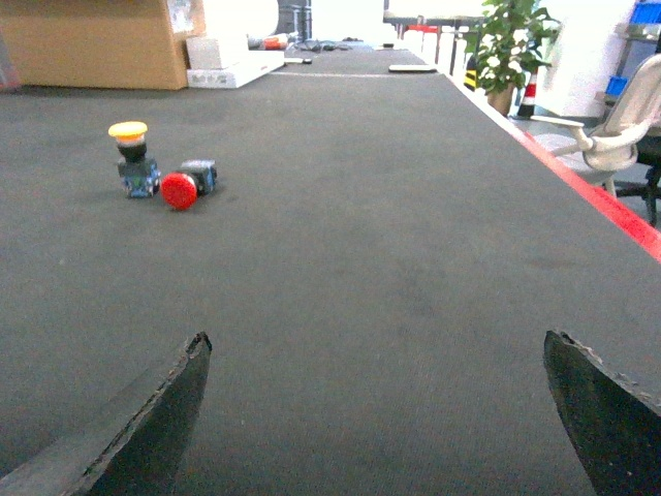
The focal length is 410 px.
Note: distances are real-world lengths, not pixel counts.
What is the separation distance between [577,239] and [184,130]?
664 mm

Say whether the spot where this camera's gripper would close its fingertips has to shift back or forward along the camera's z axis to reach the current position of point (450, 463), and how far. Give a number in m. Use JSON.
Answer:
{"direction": "forward", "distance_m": 0.123}

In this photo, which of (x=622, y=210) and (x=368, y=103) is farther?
(x=368, y=103)

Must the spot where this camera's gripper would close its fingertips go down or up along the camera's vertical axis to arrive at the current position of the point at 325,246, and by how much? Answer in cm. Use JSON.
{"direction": "up", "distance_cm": 3.2}

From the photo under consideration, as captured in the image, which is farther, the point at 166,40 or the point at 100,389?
the point at 166,40

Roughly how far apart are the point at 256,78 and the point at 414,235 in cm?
108.2

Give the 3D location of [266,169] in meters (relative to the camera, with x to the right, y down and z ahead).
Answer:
(-0.097, -0.119, 0.576)

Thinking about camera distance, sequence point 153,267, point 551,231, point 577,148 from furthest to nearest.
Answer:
point 577,148 > point 551,231 > point 153,267

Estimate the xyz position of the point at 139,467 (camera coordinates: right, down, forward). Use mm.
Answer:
(-34, 37, 72)

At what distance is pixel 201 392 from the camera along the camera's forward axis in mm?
97

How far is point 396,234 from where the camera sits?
419 millimetres

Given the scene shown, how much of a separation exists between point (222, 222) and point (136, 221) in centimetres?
9.0

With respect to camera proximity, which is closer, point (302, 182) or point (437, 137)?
point (302, 182)

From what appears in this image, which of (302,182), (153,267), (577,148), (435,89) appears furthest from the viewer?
(577,148)

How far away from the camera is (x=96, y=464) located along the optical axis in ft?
0.20

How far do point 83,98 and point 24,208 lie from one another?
69.7cm

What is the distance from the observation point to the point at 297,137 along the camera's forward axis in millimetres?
726

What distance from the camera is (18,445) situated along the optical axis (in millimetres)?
228

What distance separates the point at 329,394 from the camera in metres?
0.25

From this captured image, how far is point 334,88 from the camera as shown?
116.7 cm

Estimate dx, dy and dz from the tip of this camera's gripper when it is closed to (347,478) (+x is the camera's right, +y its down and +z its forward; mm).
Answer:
(-4, 92, 113)

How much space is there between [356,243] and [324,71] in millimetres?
1257

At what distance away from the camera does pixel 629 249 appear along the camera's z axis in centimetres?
39.7

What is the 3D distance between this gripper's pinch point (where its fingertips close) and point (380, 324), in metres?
0.20

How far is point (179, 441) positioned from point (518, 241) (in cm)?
39.0

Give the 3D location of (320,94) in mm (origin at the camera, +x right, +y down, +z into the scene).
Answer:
(-43, -421, 1082)

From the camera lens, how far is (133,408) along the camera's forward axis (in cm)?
7.3
